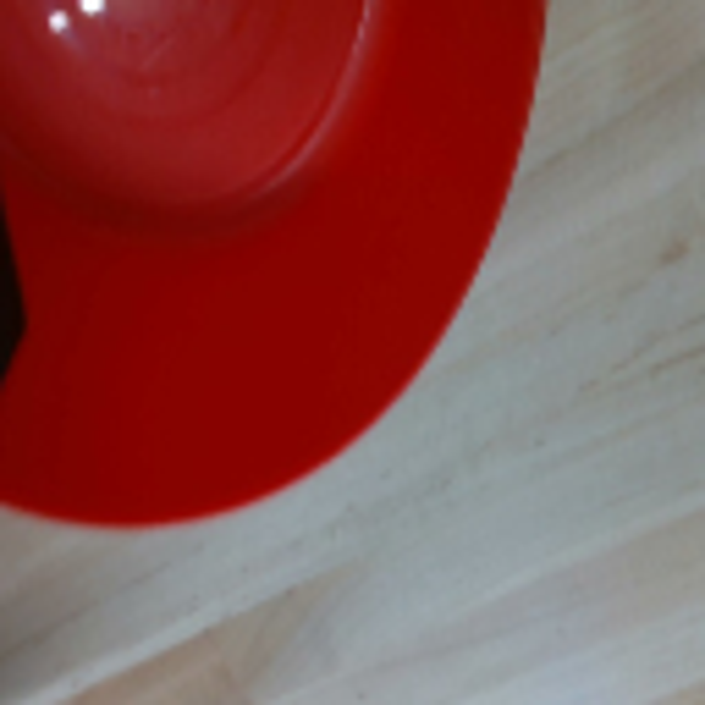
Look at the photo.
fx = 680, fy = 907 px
Looking through the camera, the surface at (8, 641) is about 21.3 centimetres away.
Measured from the camera, the surface at (570, 57) is 14.1 centimetres away.
The distance between the lens and the surface at (432, 586) is 21.7 centimetres.
